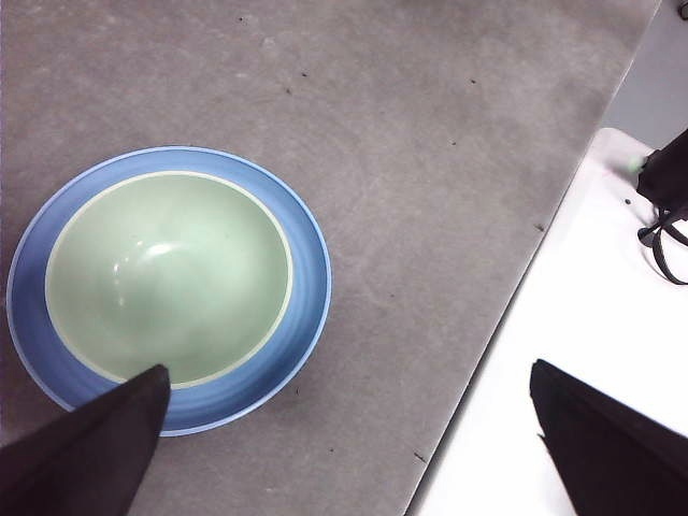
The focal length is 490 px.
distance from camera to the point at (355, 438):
13 inches
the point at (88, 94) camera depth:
15 inches
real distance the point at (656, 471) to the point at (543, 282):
13 inches
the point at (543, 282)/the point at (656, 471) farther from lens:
The point at (543, 282)
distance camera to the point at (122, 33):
17 inches
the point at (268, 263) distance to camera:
14 inches
